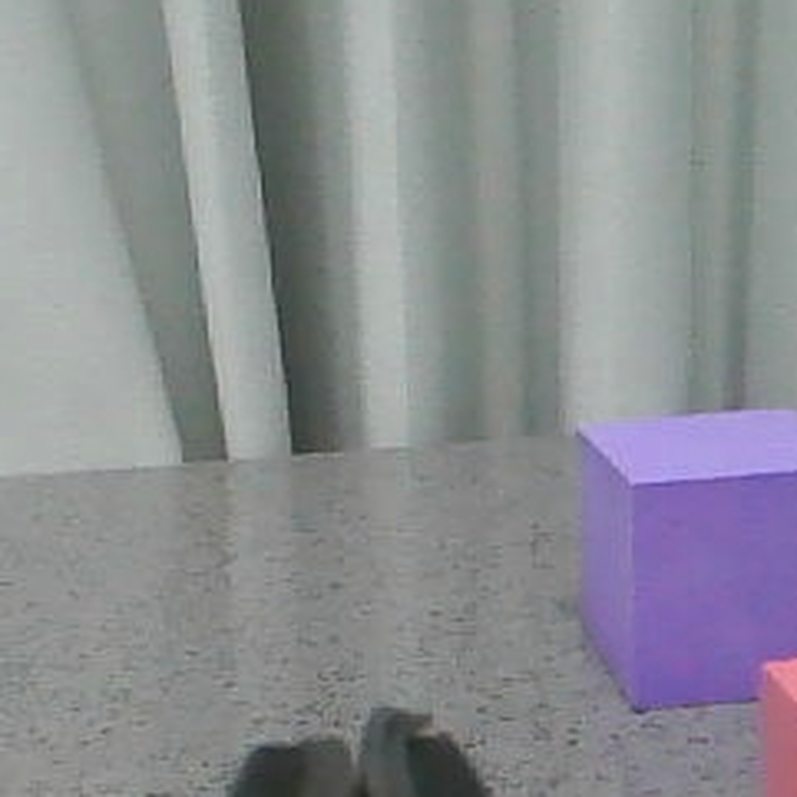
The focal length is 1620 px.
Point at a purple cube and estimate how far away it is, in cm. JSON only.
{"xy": [729, 527], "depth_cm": 39.5}
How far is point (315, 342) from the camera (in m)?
0.69
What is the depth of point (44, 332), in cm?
65.0
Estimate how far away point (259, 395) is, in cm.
66.7
